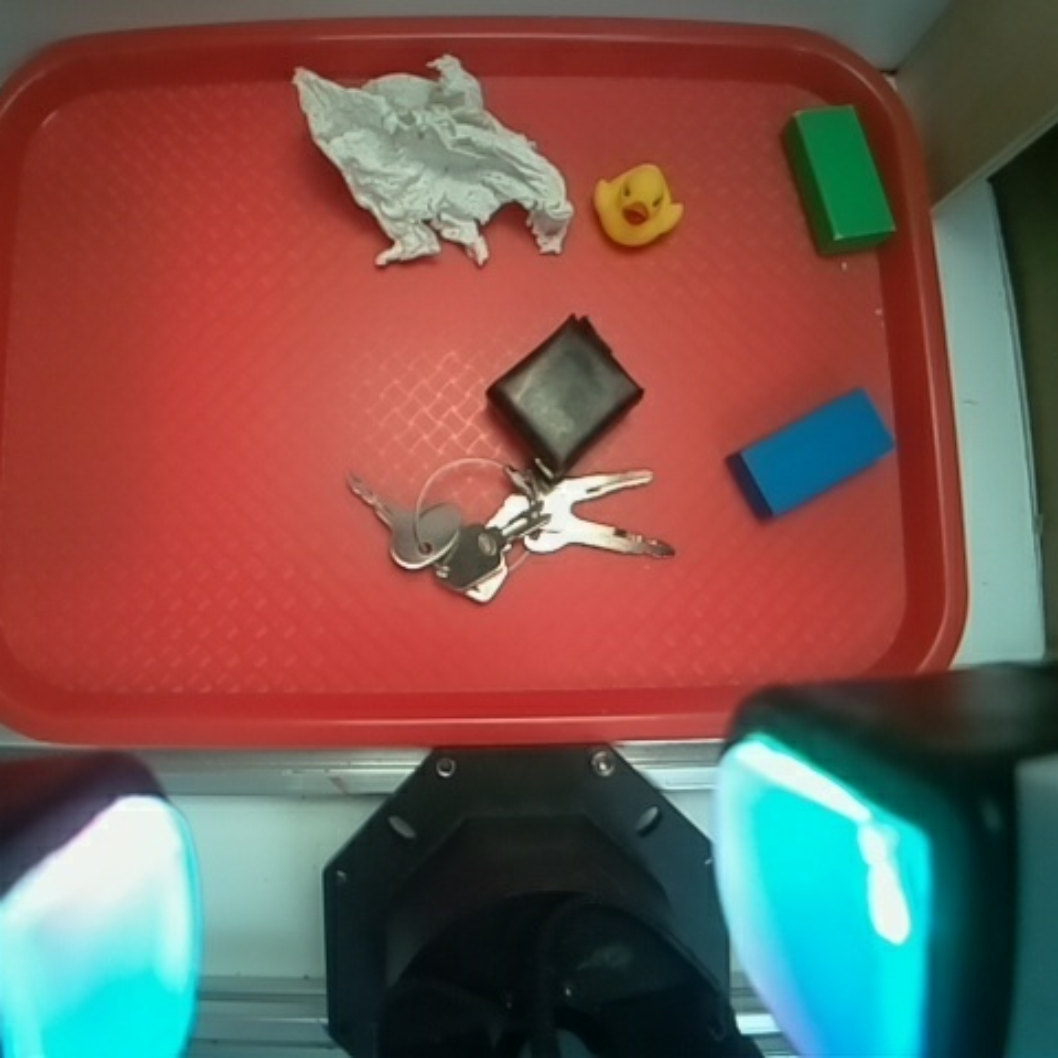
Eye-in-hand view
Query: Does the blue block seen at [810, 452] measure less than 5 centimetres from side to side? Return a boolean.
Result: true
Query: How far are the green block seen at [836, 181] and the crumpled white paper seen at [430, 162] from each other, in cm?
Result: 17.3 centimetres
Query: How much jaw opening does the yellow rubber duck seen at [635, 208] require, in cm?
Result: 3.1 centimetres
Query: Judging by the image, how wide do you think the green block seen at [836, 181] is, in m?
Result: 0.035 metres
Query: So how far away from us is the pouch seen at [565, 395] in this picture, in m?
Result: 0.280 metres
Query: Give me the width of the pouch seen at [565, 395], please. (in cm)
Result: 4.8 centimetres
